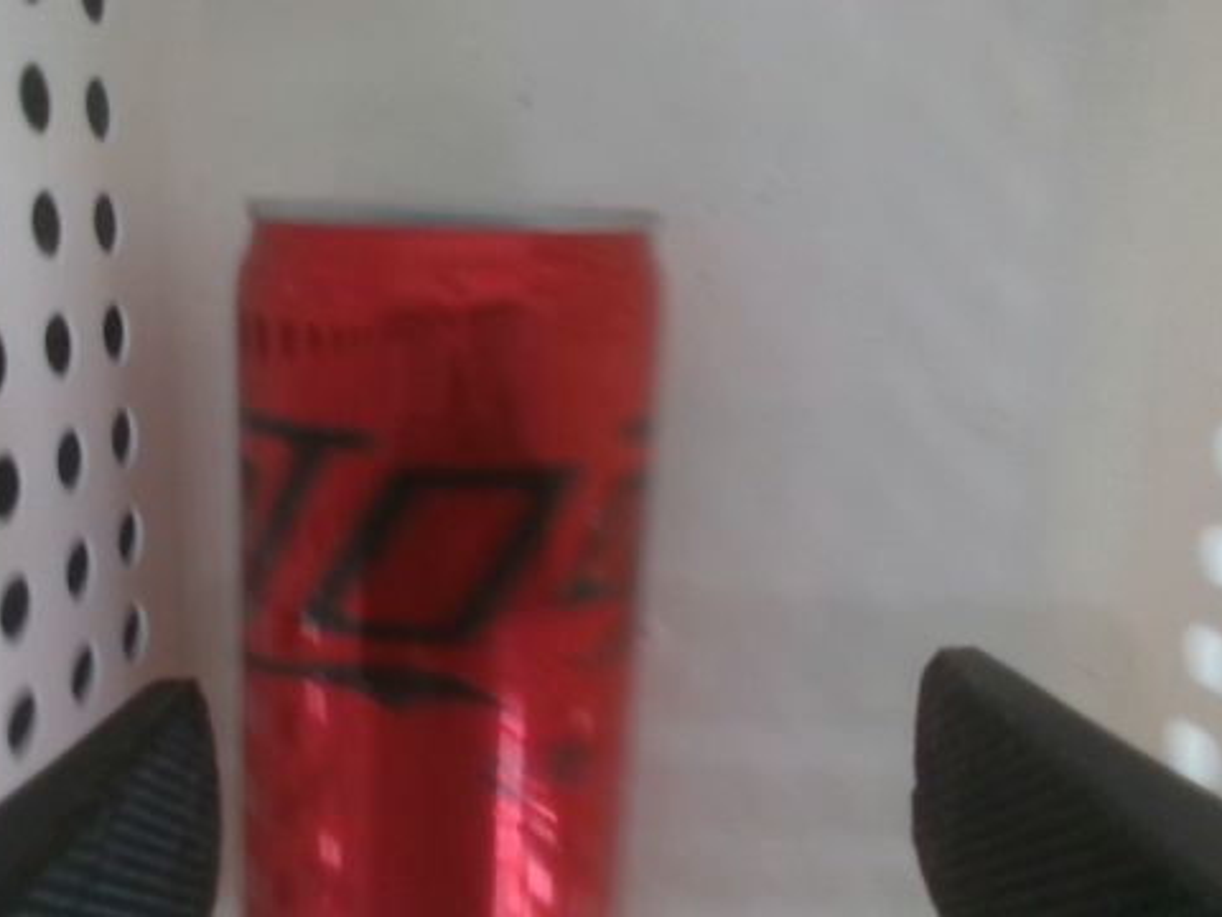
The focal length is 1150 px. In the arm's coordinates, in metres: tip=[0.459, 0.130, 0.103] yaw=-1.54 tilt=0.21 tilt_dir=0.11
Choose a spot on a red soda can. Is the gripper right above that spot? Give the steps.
Red soda can: at (449, 551)
Spot straight below the gripper: (573, 639)
Gap right in the picture ≈ -0.016 m
Gap up in the picture ≈ 0.014 m
Picture right, in the arm's axes = (cos(yaw), sin(yaw)) = (cos(-1.54), sin(-1.54)) = (0.031, -1.000)
Picture up, in the arm's axes = (-sin(yaw), cos(yaw)) = (1.000, 0.031)
Move = gap right · picture right + gap up · picture up = -0.016 · (0.031, -1.000) + 0.014 · (1.000, 0.031) = (0.014, 0.016) m
New position = tip + move = (0.459, 0.130) + (0.014, 0.016) = (0.473, 0.146) m
Length of the move = √(0.014² + 0.016²) = 0.021 m
Lined up (within 0.02 m)? 0.021 ≥ 0.02, so no
